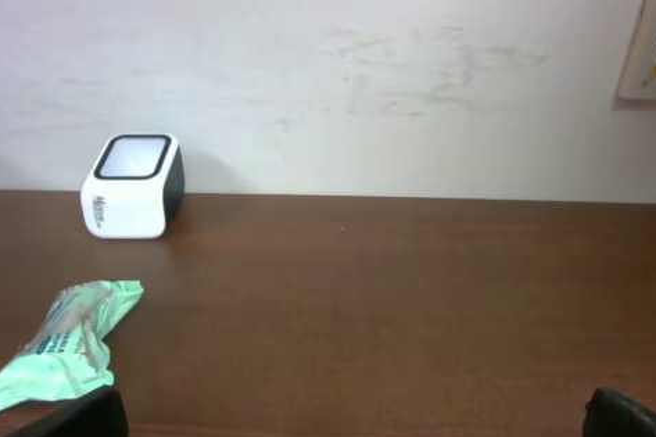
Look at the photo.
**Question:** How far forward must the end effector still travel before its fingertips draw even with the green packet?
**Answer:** 17.7 cm

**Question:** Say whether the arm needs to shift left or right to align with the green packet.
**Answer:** left

